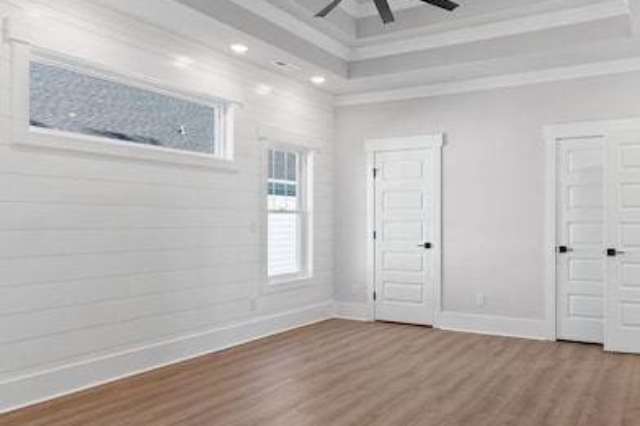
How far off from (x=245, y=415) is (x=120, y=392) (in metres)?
1.10

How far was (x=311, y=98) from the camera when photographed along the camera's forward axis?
6.42 metres

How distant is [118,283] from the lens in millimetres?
4366

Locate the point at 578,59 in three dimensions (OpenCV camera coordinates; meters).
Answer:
(2.55, -1.51, 4.93)

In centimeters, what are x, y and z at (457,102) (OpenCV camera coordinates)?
(158, -126, 588)

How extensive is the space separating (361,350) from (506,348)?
55.5 inches

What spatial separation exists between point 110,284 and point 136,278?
0.23 m

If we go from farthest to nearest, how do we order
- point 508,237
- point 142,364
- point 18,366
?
point 508,237
point 142,364
point 18,366

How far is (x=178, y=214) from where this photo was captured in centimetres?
484

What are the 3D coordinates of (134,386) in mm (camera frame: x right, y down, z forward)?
(-1344, 1284, 4109)

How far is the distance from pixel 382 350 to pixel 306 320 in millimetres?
1479

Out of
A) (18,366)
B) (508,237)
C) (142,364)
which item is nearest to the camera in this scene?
(18,366)

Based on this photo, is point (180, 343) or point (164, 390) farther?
point (180, 343)

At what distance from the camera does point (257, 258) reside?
5628mm

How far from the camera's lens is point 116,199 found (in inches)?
172

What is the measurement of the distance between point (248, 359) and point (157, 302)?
0.91m

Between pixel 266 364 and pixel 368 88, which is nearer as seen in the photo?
pixel 266 364

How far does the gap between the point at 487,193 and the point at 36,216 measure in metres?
4.16

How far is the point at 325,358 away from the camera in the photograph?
4.73 m

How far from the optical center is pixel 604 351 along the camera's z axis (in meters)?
4.61

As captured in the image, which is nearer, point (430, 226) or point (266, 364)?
point (266, 364)

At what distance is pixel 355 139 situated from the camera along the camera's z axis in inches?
262

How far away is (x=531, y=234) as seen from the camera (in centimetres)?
535
